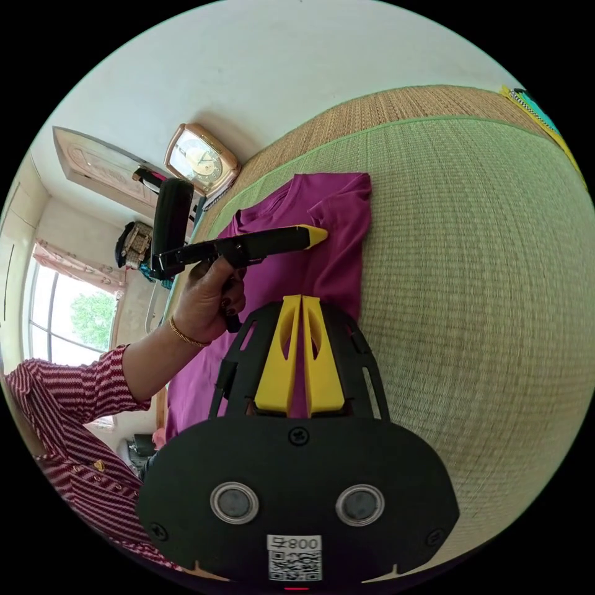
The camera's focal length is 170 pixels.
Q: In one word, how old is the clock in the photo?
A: Unknown
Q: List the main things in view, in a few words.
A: Purple shirt, woven mat, clock, window, grippers, person's arm
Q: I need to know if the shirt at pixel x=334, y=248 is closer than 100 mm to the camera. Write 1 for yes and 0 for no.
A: 0
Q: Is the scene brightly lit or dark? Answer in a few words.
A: Brightly lit, with daylight
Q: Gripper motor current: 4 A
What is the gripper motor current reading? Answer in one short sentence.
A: The gripper motor current is 4 A.
